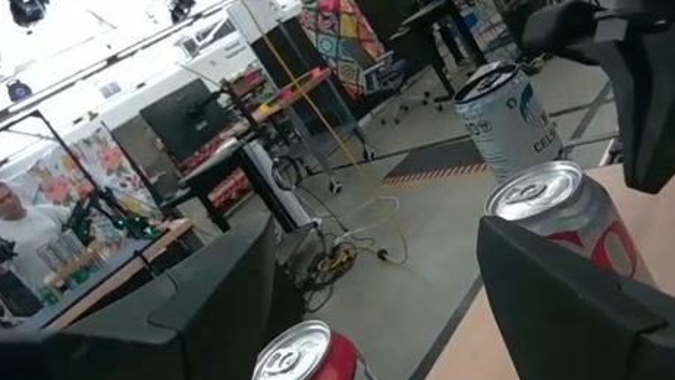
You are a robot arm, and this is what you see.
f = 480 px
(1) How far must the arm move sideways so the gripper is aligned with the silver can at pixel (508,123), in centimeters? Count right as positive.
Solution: +11.5
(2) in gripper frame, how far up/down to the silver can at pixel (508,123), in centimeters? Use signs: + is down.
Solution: +4.3
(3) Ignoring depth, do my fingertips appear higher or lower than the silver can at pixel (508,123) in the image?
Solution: lower
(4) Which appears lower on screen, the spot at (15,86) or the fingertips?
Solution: the fingertips
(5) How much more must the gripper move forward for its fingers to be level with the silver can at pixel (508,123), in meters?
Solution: 0.234
